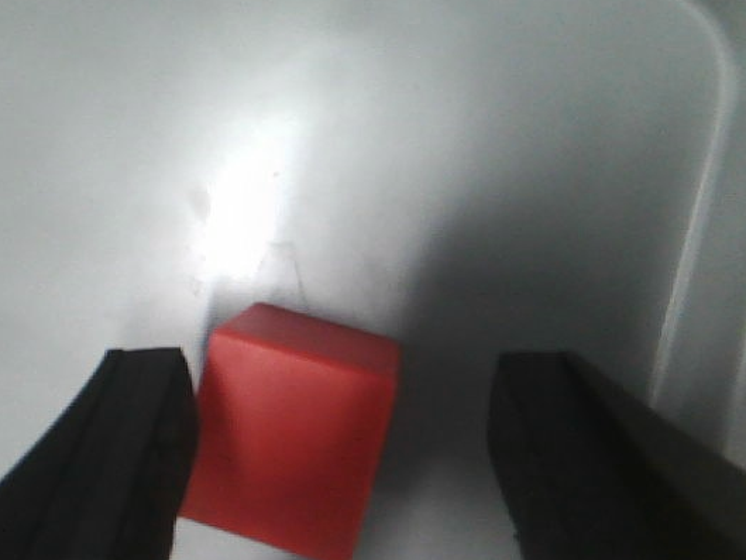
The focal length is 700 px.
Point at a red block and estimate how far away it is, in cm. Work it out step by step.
Location: (296, 392)
Endpoints: (256, 540), (316, 319)
Size in pixels = √((316 - 256)² + (540 - 319)²) = 229 px
Physical size ≈ 4.6 cm
Distance = focal length × physical size / size in pixels = 700 × 4.6 / 229 = 14.1 cm
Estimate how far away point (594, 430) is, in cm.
9.3
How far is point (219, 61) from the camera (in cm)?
16.7
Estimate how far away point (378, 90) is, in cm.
16.4
